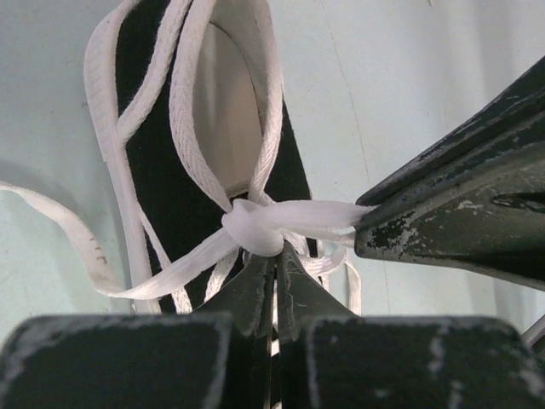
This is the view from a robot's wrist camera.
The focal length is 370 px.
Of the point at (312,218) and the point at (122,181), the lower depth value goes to the point at (312,218).
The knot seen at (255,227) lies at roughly 0.116 m from the camera.
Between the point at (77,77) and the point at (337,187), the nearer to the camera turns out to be the point at (77,77).
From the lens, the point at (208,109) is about 0.153 m away.
